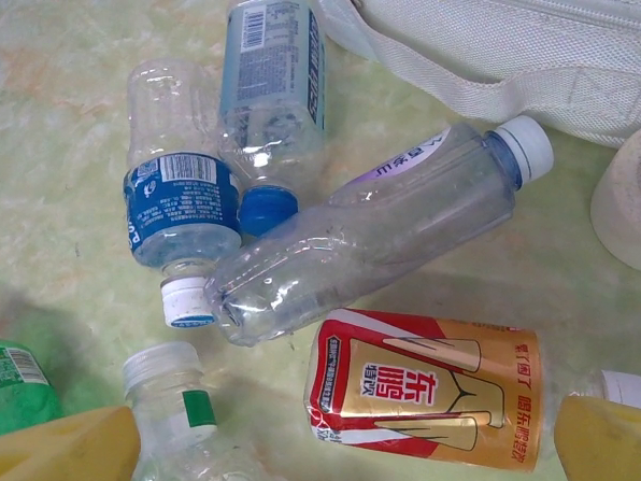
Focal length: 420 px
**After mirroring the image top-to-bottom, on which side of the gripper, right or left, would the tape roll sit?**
Right.

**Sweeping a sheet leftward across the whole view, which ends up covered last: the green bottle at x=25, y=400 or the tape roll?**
The green bottle.

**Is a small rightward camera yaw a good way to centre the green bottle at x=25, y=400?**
No.

